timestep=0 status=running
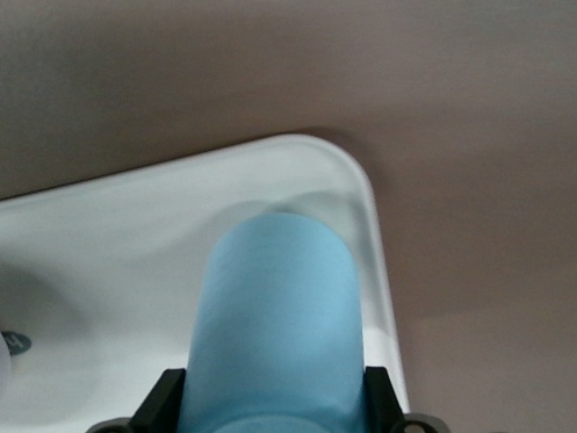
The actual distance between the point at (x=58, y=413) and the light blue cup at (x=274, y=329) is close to 0.20 metres.
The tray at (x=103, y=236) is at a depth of 0.22 metres.
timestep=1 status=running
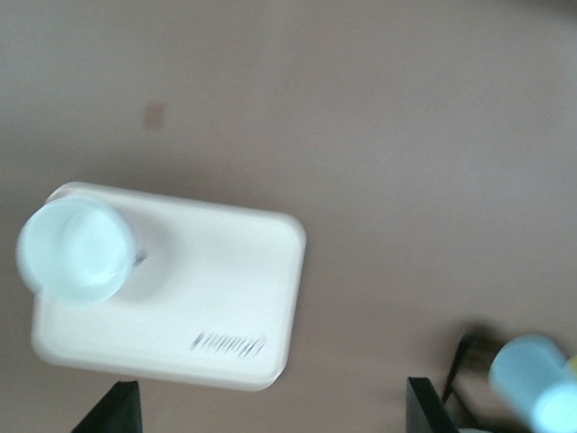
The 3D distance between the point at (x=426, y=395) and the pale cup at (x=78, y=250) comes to 0.50 metres.
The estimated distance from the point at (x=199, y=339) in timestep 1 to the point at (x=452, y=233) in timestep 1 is 0.35 metres.
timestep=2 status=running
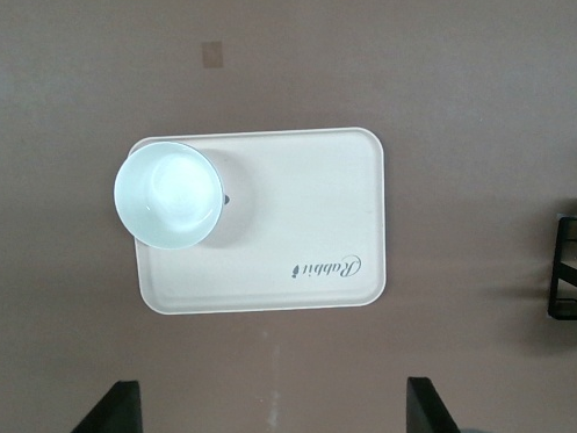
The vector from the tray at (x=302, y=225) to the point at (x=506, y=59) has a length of 0.31 metres.
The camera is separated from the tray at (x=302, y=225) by 0.56 metres.
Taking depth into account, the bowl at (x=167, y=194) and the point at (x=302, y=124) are 0.18 metres apart.
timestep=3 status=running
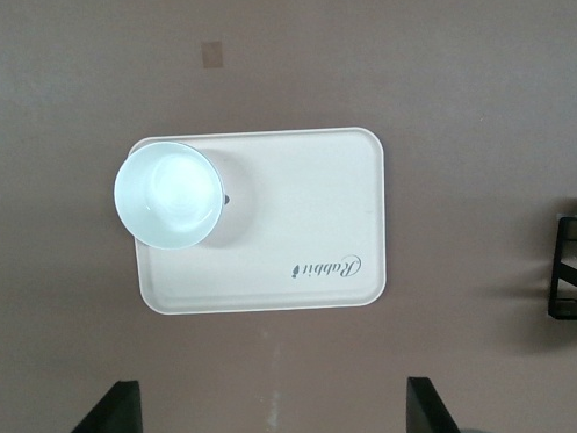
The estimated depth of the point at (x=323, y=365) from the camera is 0.59 metres.
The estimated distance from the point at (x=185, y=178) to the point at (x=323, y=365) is 0.30 metres.
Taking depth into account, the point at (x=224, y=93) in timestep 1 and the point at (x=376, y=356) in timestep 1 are 0.38 metres apart.
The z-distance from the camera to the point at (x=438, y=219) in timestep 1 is 0.55 metres.
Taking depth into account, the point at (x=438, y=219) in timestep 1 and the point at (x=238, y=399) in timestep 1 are 0.34 metres apart.
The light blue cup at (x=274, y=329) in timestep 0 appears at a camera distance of 0.13 metres.
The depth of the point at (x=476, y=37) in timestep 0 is 0.18 metres.
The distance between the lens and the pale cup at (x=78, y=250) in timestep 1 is 0.54 metres.
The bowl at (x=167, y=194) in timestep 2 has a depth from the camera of 0.54 metres.
